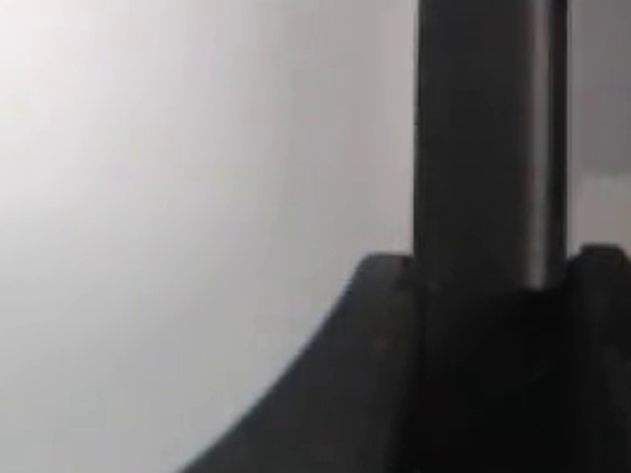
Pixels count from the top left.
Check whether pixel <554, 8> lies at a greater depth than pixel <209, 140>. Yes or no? no
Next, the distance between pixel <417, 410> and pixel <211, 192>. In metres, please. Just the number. 0.076
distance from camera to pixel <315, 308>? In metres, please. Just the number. 0.168
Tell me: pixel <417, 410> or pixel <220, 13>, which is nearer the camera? pixel <417, 410>
